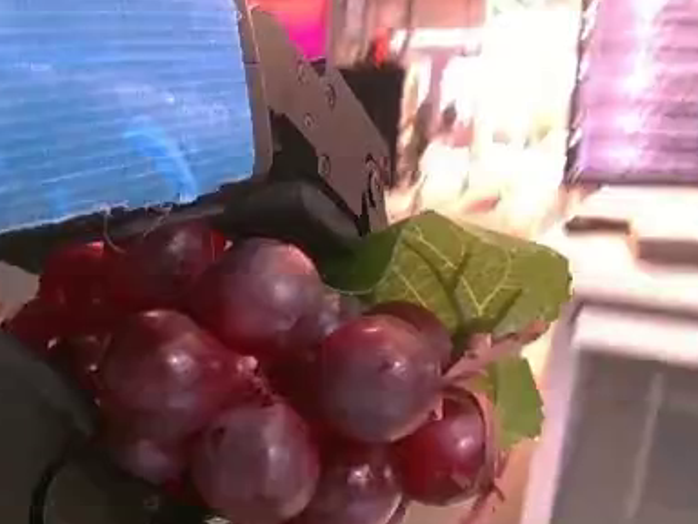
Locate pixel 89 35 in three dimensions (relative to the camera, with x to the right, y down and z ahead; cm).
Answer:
(-2.4, -2.1, 6.6)

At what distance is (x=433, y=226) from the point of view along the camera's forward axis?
121 mm

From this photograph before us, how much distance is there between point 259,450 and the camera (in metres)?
0.091

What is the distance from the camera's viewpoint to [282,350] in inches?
3.97

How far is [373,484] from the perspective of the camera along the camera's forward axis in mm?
102

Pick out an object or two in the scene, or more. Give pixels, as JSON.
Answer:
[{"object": "leaf", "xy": [469, 277]}]

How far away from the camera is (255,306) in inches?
3.83

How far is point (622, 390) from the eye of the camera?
1287 millimetres

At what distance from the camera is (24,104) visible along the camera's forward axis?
0.061 m

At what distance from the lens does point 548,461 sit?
4.398ft
